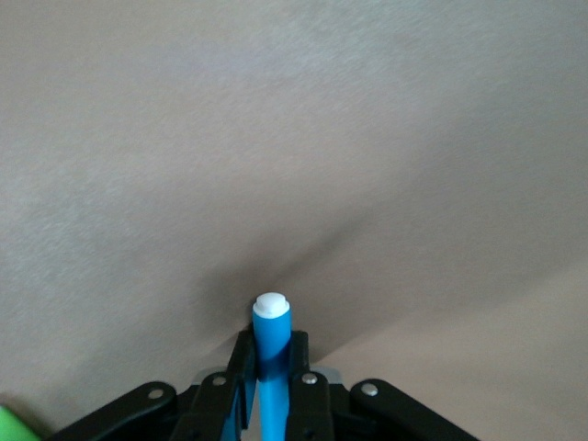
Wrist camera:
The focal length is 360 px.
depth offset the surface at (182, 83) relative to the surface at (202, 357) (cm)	-2.5
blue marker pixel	(272, 344)
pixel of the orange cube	Orange cube not found
